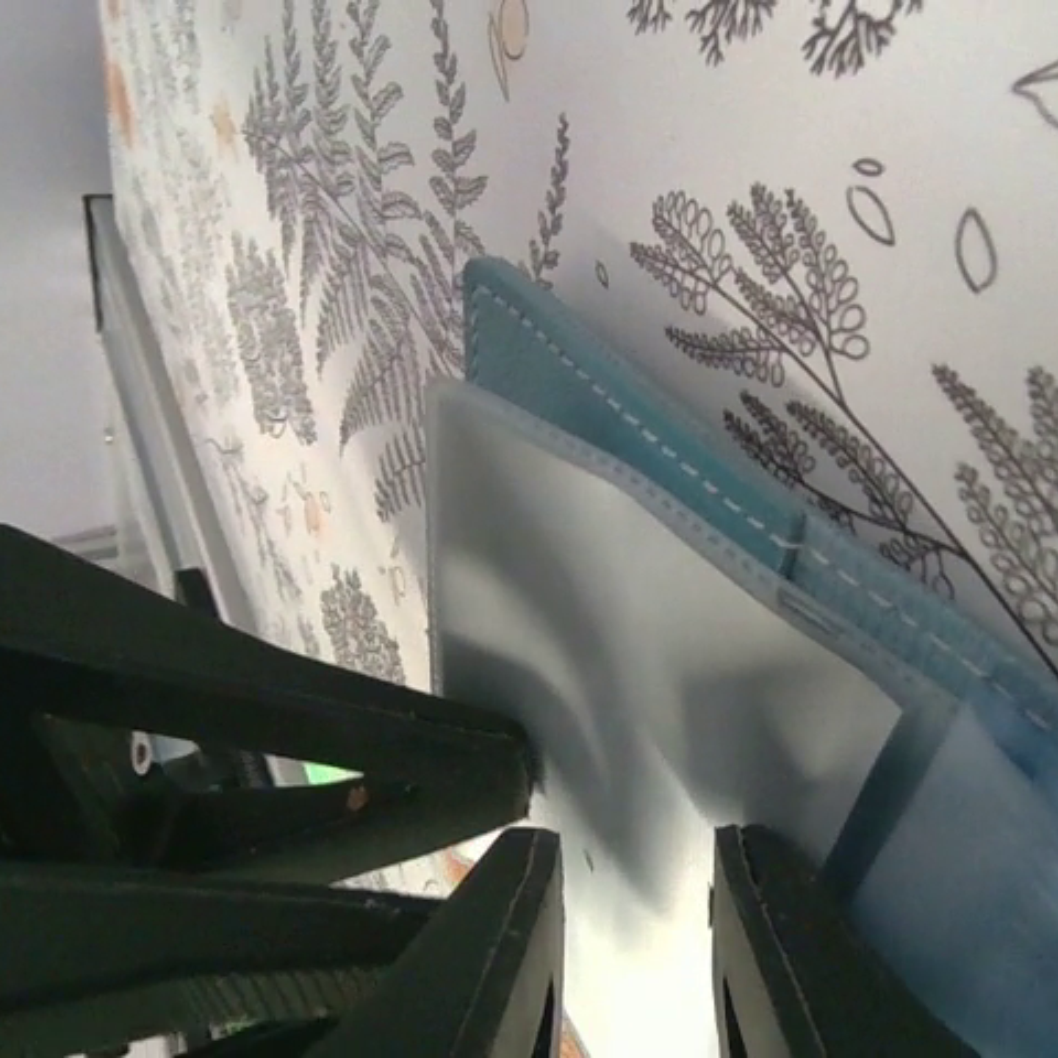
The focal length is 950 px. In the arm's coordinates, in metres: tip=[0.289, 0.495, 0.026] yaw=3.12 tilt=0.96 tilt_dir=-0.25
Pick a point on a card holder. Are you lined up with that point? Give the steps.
Card holder: at (541, 362)
Spot straight below the gripper: (726, 842)
Offset right in the image: about -0.034 m
Offset up in the image: about 0.049 m
Image right, in the arm's axes = (cos(yaw), sin(yaw)) = (cos(3.12), sin(3.12)) = (-1.000, 0.022)
Image up, in the arm's axes = (-sin(yaw), cos(yaw)) = (-0.022, -1.000)
Move = offset right * image right + offset up * image up = -0.034 * (-1.000, 0.022) + 0.049 * (-0.022, -1.000) = (0.033, -0.050) m
Goal = tip + move = (0.289, 0.495) + (0.033, -0.050) = (0.322, 0.445) m
Distance to move = sqrt(0.033^2 + (-0.050)^2) = 0.060 m
Lined up (within 0.02 m)? 0.060 >= 0.02, so no
